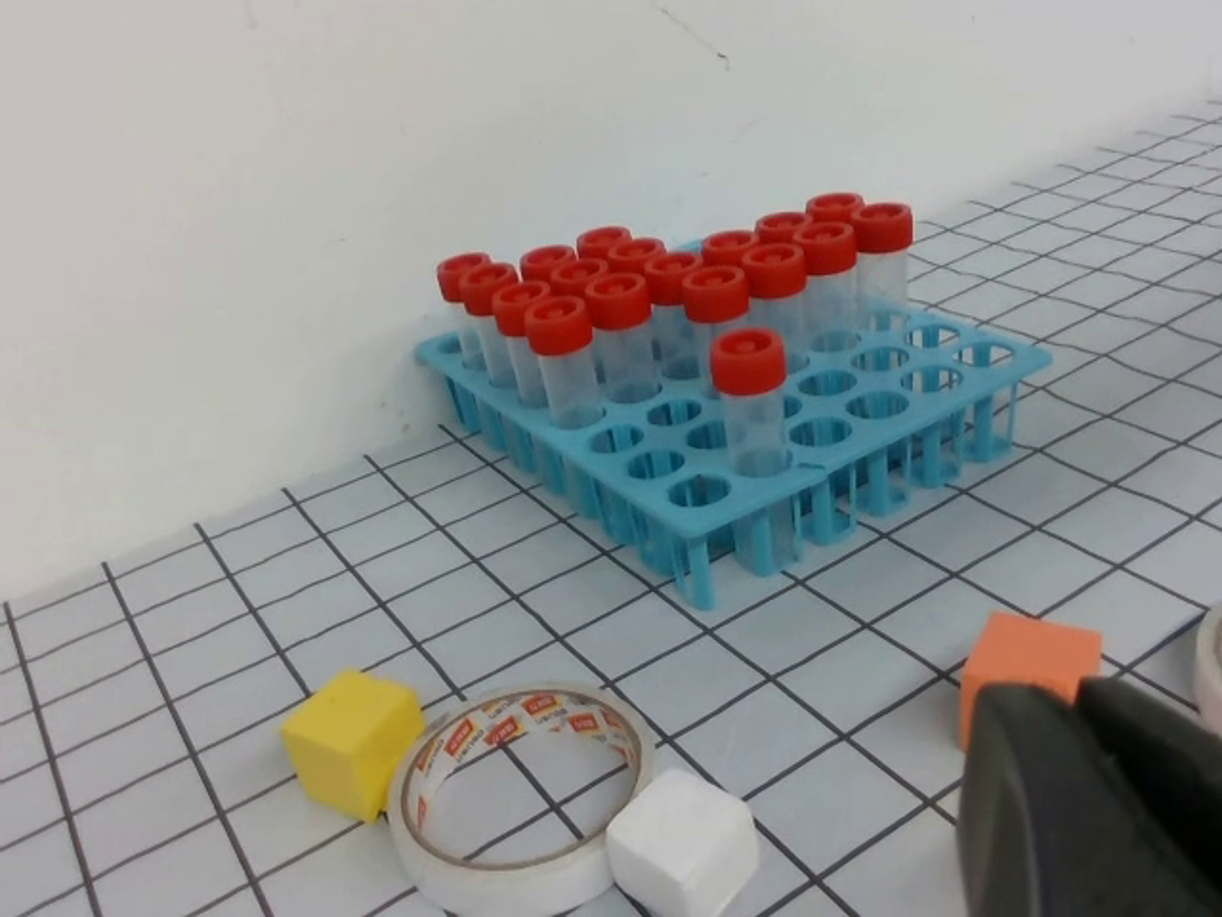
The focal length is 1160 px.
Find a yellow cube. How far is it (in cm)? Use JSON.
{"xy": [354, 730], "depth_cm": 40.0}
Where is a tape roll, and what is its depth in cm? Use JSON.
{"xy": [545, 887], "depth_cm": 35.6}
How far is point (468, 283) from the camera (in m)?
0.571
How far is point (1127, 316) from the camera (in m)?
0.681
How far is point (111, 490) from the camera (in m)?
0.591
